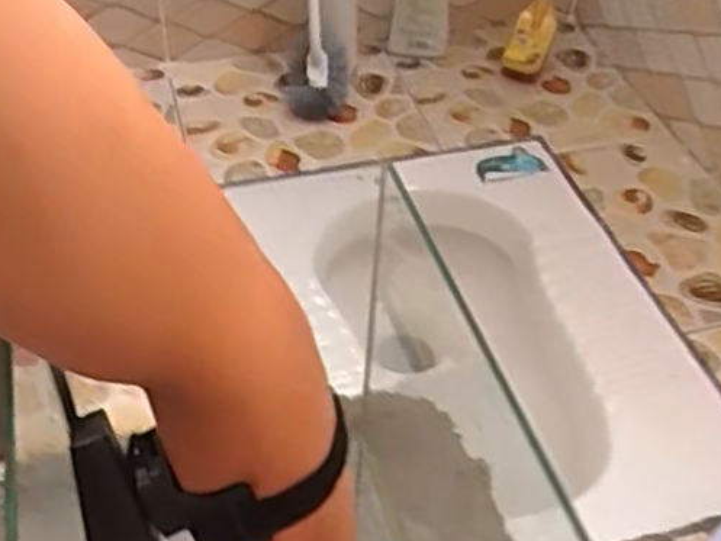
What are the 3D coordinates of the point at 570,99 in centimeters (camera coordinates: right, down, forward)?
(28.6, -23.3, 120.8)

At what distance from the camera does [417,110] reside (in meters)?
1.154

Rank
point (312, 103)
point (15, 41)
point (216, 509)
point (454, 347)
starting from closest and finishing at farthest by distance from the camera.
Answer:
point (15, 41), point (216, 509), point (454, 347), point (312, 103)

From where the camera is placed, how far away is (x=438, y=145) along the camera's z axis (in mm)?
1101

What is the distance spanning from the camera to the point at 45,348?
0.933ft

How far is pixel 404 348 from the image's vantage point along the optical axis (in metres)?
1.060

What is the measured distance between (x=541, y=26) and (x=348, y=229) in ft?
1.301

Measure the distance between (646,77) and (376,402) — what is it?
640 millimetres

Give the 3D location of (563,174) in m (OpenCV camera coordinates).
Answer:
(0.245, -0.116, 1.075)

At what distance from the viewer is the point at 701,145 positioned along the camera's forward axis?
109.0cm

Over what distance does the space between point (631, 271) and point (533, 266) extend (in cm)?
10.5

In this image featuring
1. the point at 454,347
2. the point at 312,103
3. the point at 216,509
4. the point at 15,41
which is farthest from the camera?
the point at 312,103

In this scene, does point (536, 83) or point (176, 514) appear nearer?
point (176, 514)

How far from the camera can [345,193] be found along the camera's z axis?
1084 millimetres

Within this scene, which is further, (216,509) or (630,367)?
(630,367)

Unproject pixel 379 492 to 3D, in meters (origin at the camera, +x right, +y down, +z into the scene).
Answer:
(0.016, 0.182, 0.740)

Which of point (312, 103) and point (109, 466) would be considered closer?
point (109, 466)

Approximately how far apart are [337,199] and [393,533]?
1.567 ft

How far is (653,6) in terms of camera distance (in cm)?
114.4

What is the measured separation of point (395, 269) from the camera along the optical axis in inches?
38.33

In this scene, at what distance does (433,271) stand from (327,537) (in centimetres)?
58.5

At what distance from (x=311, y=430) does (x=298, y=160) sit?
79.1 cm

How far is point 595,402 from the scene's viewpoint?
0.833m
